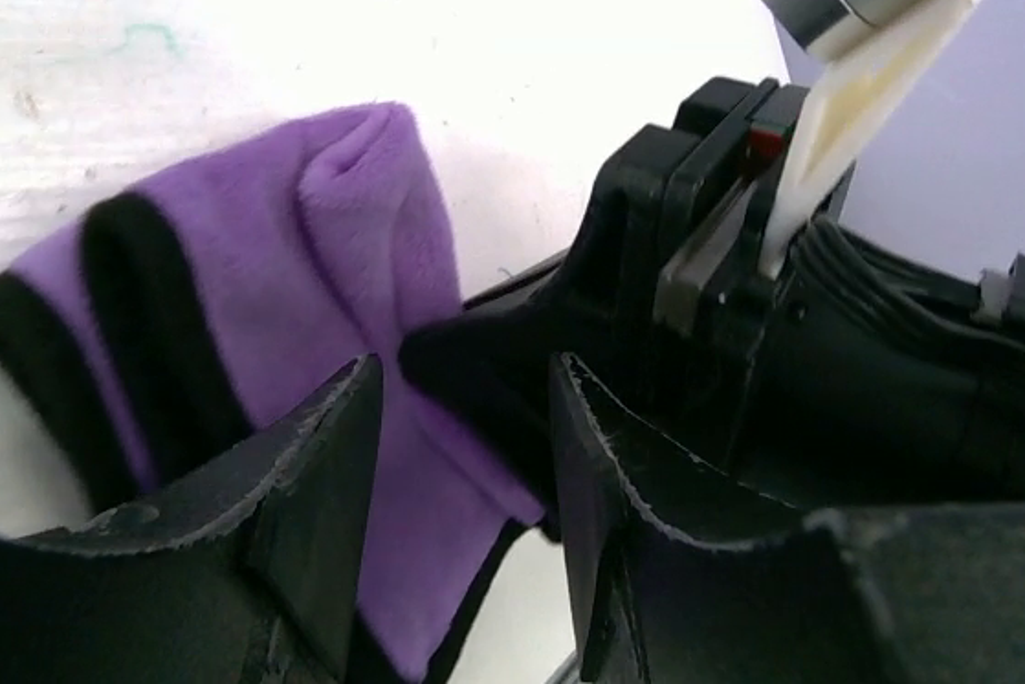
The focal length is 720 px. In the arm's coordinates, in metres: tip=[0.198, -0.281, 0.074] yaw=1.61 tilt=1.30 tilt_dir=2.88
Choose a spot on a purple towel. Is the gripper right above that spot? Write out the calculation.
Purple towel: at (162, 327)
Spot straight below the gripper: (467, 367)
Error right in the image: about -0.044 m
Error up in the image: about 0.009 m
Image right, in the arm's axes = (cos(yaw), sin(yaw)) = (cos(1.61), sin(1.61)) = (-0.039, 0.999)
Image up, in the arm's axes = (-sin(yaw), cos(yaw)) = (-0.999, -0.039)
Move = error right * image right + error up * image up = -0.044 * (-0.039, 0.999) + 0.009 * (-0.999, -0.039) = (-0.007, -0.044) m
New position = tip + move = (0.198, -0.281) + (-0.007, -0.044) = (0.191, -0.325) m
Distance to move = sqrt((-0.007)^2 + (-0.044)^2) = 0.045 m
Lined up (within 0.02 m)? 0.045 >= 0.02, so no
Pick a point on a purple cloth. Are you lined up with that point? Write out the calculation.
Purple cloth: at (314, 226)
Spot straight below the gripper: (467, 367)
Error right in the image: about -0.012 m
Error up in the image: about 0.040 m
Image right, in the arm's axes = (cos(yaw), sin(yaw)) = (cos(1.61), sin(1.61)) = (-0.039, 0.999)
Image up, in the arm's axes = (-sin(yaw), cos(yaw)) = (-0.999, -0.039)
Move = error right * image right + error up * image up = -0.012 * (-0.039, 0.999) + 0.040 * (-0.999, -0.039) = (-0.039, -0.014) m
New position = tip + move = (0.198, -0.281) + (-0.039, -0.014) = (0.159, -0.295) m
Distance to move = sqrt((-0.039)^2 + (-0.014)^2) = 0.041 m
Lined up (within 0.02 m)? 0.041 >= 0.02, so no
